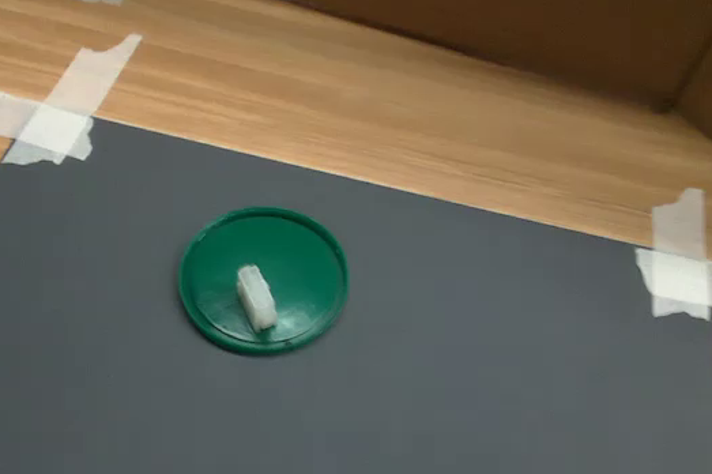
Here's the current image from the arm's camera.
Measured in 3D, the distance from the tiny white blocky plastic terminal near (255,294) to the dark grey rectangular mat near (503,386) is 132 mm.
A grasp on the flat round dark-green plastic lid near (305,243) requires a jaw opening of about 90 mm.
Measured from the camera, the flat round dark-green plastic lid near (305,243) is 452 mm away.
